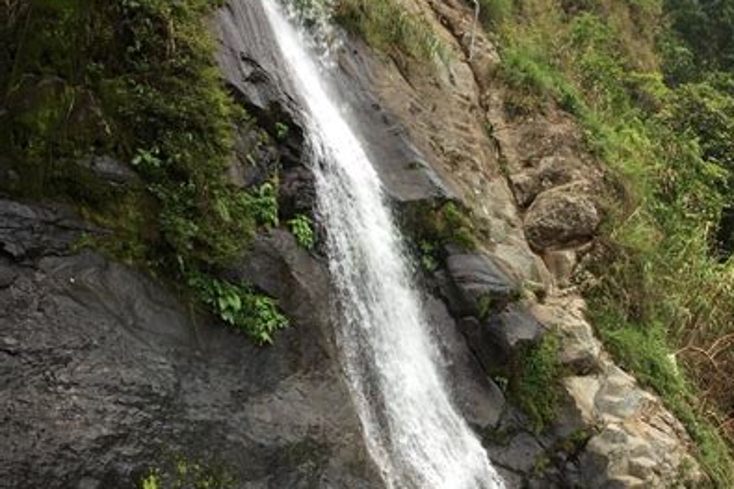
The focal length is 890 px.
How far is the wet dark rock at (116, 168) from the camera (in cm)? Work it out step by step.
Edge pixels: (88, 160), (139, 183)
True span: about 33.4 cm
Span in pixels = sqrt((139 - 88)^2 + (183 - 160)^2) = 56 px
Distance from the camera = focal length * true span / span in pixels = 890 * 33.4 / 56 = 530.8 cm
